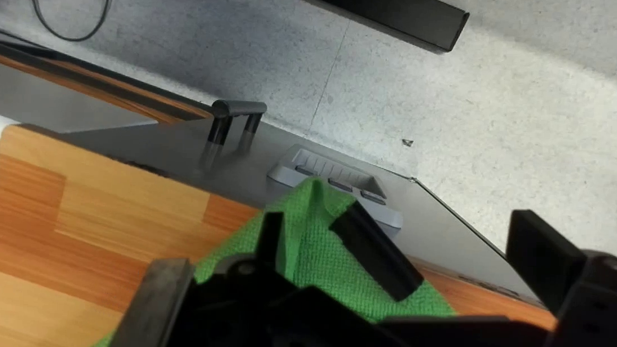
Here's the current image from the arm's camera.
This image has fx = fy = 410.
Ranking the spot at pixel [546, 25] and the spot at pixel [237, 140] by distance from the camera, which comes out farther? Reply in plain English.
The spot at pixel [546, 25] is the farther one.
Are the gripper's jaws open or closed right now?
The gripper looks open, with its fingers spread wide apart.
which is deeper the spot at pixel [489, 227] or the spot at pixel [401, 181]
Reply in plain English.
The spot at pixel [489, 227] is deeper.
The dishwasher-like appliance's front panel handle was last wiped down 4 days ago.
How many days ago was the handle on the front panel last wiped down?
It was last wiped down 4 days ago.
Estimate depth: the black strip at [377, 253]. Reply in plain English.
I'd estimate 0.190 meters.
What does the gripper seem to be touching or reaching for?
It seems to be at a bright green cloth lying over the edge of the wooden surface.
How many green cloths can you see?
Just one.
